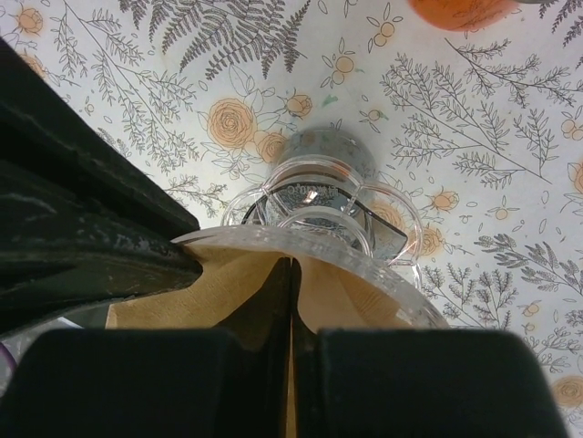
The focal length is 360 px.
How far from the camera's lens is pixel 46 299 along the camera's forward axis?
65 millimetres

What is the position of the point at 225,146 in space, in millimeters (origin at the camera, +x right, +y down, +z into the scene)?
(-57, -63, 294)

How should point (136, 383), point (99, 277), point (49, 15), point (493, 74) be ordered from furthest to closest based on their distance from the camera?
point (49, 15) → point (493, 74) → point (99, 277) → point (136, 383)

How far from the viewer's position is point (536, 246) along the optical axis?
0.29 m

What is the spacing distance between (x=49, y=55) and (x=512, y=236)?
15.97 inches

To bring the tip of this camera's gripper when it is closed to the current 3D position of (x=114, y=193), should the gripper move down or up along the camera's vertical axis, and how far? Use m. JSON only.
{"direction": "up", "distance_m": 0.025}

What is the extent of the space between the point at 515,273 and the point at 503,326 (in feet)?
0.18

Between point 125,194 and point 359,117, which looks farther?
point 359,117

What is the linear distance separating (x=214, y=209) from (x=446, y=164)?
197 mm

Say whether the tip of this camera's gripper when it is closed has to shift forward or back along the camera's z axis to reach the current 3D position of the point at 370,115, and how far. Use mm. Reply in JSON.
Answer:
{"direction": "forward", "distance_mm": 123}

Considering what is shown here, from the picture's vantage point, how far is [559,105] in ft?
0.83

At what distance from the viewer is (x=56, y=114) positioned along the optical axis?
2.21 inches

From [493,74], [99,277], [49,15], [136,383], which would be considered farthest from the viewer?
[49,15]

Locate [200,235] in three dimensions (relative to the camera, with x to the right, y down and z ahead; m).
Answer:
(-0.022, 0.003, 0.085)

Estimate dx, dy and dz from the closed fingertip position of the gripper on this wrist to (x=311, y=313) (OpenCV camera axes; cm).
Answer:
(0.6, 0.3, -6.1)

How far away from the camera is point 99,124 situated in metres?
0.30

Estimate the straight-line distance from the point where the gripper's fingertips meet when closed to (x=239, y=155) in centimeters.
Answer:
17.1

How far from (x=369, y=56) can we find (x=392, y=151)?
7.2cm

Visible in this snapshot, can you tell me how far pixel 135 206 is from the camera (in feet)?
0.24

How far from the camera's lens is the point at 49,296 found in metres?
0.07

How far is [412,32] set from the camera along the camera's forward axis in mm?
248

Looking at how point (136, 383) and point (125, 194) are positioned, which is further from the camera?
point (125, 194)

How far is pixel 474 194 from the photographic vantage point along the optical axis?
0.936 feet

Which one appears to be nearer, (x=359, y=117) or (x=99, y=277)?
(x=99, y=277)

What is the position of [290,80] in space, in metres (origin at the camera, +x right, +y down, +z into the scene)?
(-0.004, -0.108, 0.270)

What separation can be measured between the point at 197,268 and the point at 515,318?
0.33m

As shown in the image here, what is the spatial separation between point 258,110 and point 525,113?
0.20 metres
